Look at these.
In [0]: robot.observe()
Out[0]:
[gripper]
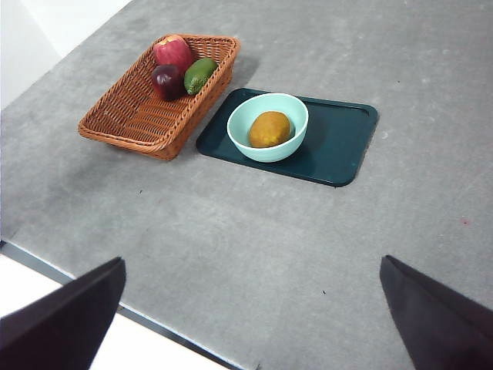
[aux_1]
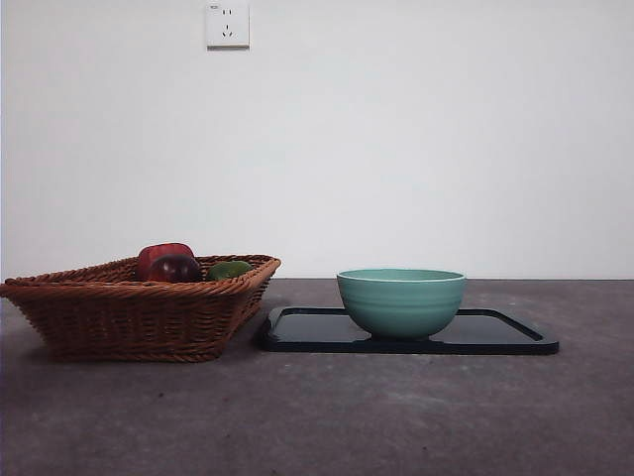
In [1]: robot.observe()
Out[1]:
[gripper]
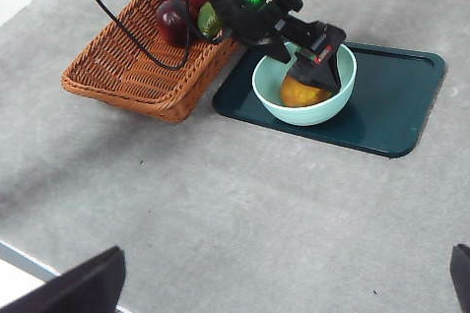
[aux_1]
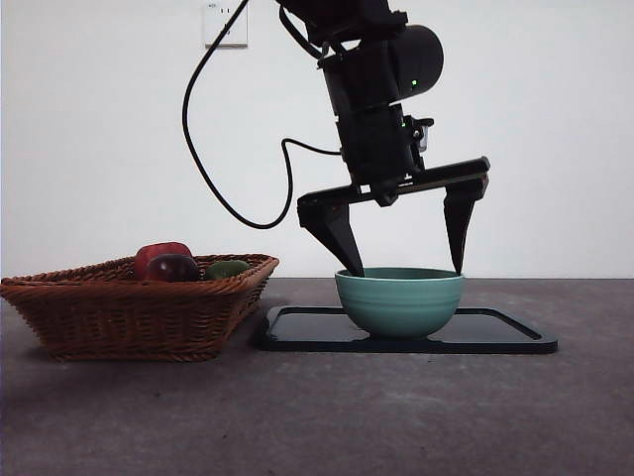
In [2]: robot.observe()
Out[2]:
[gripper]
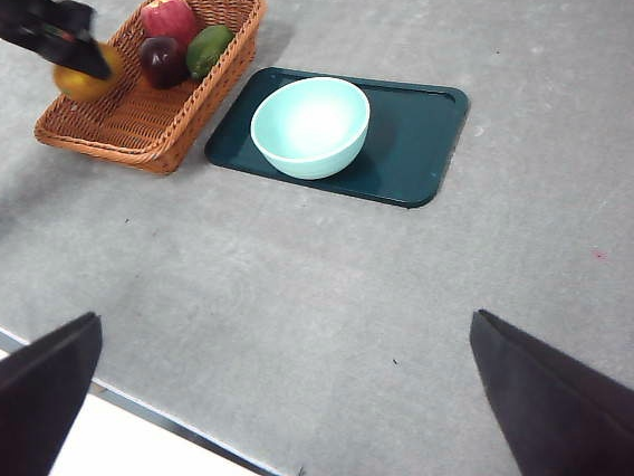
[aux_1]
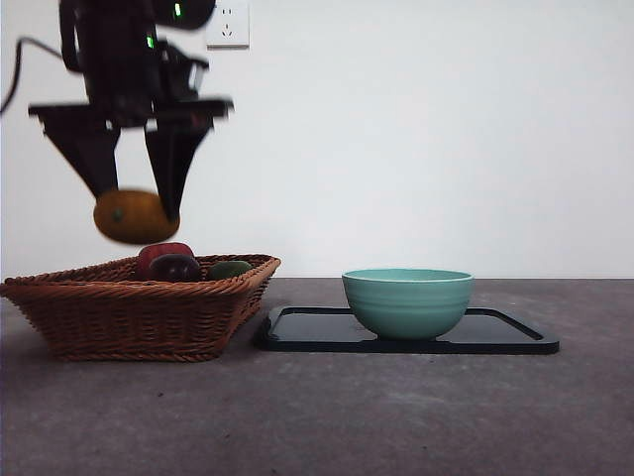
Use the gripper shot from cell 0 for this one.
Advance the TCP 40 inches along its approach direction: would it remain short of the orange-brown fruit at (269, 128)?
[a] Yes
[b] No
[b] No
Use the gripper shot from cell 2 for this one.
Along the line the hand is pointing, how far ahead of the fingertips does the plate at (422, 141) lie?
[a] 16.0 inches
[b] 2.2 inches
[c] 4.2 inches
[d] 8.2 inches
[a] 16.0 inches
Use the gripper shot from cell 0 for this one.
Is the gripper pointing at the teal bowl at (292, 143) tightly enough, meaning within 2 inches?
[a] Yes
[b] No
[b] No
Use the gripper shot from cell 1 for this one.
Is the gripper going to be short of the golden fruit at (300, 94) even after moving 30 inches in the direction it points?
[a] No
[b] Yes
[a] No
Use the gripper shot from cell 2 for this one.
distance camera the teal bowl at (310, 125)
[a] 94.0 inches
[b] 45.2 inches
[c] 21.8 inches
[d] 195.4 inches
[c] 21.8 inches
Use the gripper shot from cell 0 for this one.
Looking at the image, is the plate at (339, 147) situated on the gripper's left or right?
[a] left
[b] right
[b] right
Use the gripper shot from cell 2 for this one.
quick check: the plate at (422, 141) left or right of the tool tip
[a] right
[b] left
[a] right
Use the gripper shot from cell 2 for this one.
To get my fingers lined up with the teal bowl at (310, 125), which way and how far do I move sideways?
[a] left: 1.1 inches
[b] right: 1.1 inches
[b] right: 1.1 inches
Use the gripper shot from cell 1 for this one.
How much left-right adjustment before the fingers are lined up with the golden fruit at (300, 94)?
right: 0.6 inches
